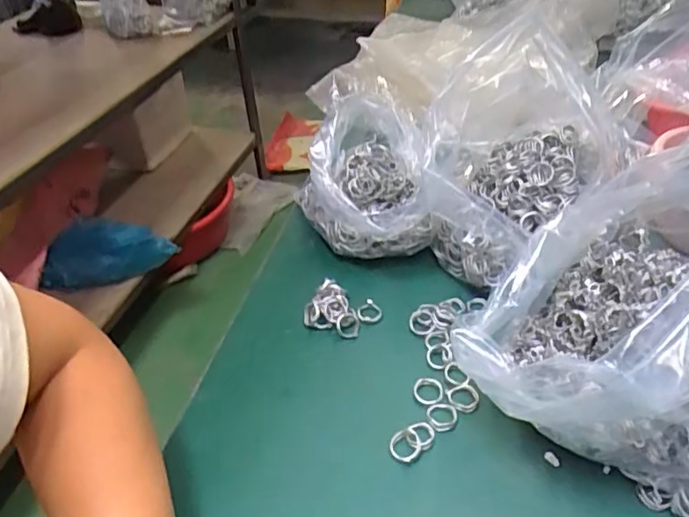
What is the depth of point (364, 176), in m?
0.49
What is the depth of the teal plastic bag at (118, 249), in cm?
127.6
